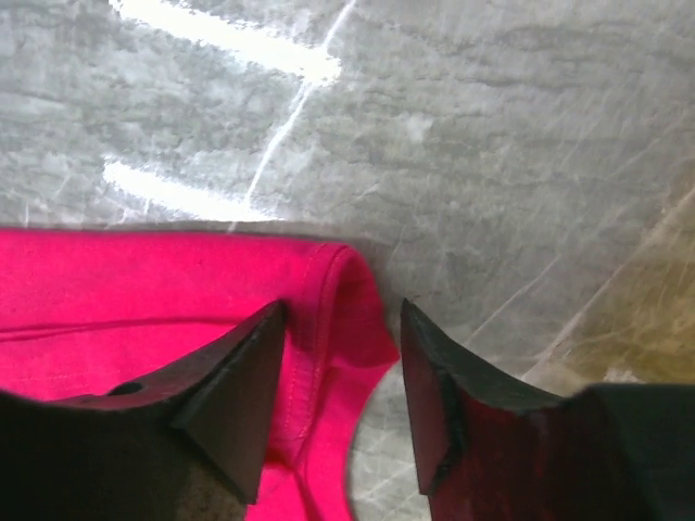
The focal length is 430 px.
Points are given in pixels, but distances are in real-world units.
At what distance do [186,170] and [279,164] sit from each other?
3.5 cm

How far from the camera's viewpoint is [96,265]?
0.528 feet

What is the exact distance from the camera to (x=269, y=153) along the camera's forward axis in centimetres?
14.0

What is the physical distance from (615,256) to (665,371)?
47 millimetres

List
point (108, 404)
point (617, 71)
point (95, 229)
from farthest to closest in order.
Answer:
point (95, 229), point (617, 71), point (108, 404)

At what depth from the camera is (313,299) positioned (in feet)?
0.464

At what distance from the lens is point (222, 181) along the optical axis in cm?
14.7

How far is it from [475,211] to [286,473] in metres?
0.134

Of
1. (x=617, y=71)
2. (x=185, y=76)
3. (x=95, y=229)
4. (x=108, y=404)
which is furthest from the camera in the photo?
(x=95, y=229)

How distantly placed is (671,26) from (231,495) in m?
0.154

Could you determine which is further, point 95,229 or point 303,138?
point 95,229

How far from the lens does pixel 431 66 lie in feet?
0.400

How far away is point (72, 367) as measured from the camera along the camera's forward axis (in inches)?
7.19

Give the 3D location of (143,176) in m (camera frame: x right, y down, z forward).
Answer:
(-0.076, -0.029, 0.152)

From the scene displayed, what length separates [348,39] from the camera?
0.123 metres

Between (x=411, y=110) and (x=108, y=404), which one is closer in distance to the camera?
(x=108, y=404)

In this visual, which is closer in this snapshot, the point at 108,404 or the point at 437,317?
the point at 108,404

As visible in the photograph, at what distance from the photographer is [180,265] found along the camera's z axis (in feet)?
0.503

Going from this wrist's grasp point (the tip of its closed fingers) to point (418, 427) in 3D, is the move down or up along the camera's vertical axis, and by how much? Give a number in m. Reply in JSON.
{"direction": "down", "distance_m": 0.024}

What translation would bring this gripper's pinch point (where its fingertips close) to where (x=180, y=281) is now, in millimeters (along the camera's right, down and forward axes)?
(-59, -10, 6)

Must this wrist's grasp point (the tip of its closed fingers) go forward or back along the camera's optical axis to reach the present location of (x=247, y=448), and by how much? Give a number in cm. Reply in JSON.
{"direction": "back", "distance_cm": 4.9}

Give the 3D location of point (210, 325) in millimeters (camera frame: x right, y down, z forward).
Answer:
(-55, 25, 162)

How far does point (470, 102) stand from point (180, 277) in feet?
0.376

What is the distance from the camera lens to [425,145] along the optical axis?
0.428 ft

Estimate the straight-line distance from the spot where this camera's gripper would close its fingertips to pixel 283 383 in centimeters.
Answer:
3.7

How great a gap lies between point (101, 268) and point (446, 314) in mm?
130

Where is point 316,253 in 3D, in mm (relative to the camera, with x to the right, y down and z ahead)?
(-13, -2, 141)
